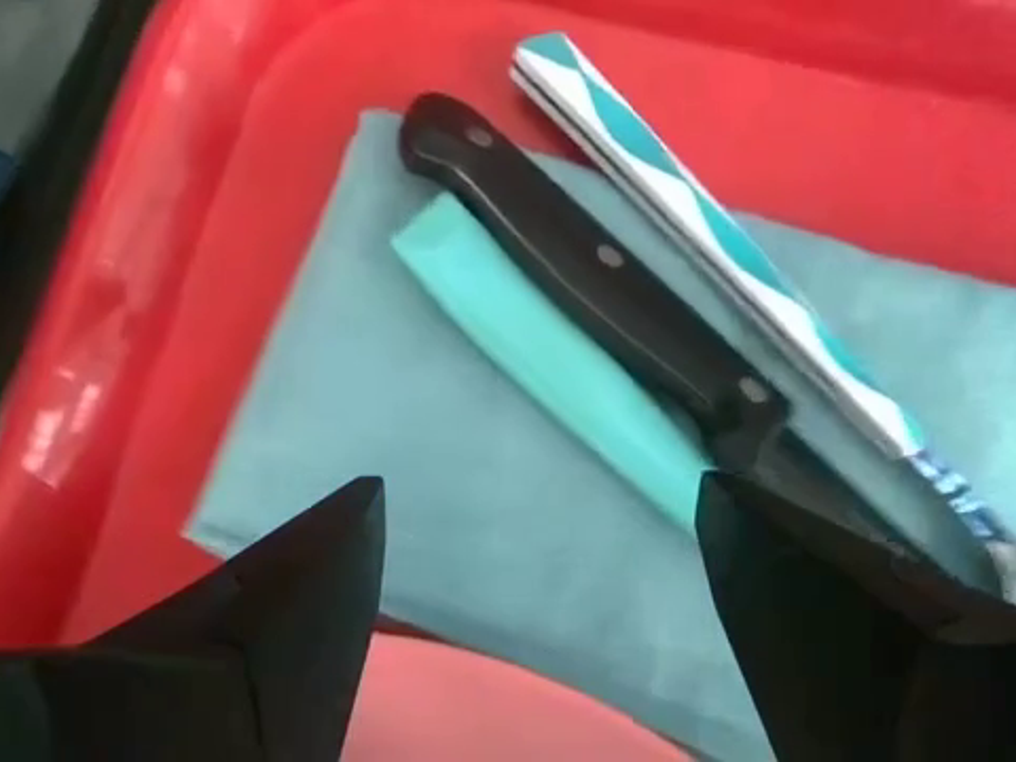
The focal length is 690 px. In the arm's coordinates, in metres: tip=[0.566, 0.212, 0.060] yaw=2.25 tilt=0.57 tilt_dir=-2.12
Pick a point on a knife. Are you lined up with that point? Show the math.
Knife: at (570, 255)
Going straight down, the gripper lands at: (565, 501)
Offset right in the image ≈ 0.003 m
Offset up in the image ≈ 0.053 m
Image right, in the arm's axes = (cos(yaw), sin(yaw)) = (cos(2.25), sin(2.25)) = (-0.628, 0.778)
Image up, in the arm's axes = (-sin(yaw), cos(yaw)) = (-0.778, -0.628)
Move = offset right × image right + offset up × image up = 0.003 × (-0.628, 0.778) + 0.053 × (-0.778, -0.628) = (-0.043, -0.031) m
New position = tip + move = (0.566, 0.212) + (-0.043, -0.031) = (0.523, 0.181) m
Length of the move = √((-0.043)² + (-0.031)²) = 0.053 m
Lined up (within 0.02 m)? 0.053 ≥ 0.02, so no
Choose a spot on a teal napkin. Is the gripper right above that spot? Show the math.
Teal napkin: at (545, 570)
Going straight down, the gripper lands at: (565, 501)
Offset right in the image ≈ -0.004 m
Offset up in the image ≈ -0.015 m
Image right, in the arm's axes = (cos(yaw), sin(yaw)) = (cos(2.25), sin(2.25)) = (-0.628, 0.778)
Image up, in the arm's axes = (-sin(yaw), cos(yaw)) = (-0.778, -0.628)
Move = offset right × image right + offset up × image up = -0.004 × (-0.628, 0.778) + (-0.015) × (-0.778, -0.628) = (0.014, 0.006) m
New position = tip + move = (0.566, 0.212) + (0.014, 0.006) = (0.580, 0.218) m
Length of the move = √(0.014² + 0.006²) = 0.015 m
Lined up (within 0.02 m)? 0.015 < 0.02, so yes
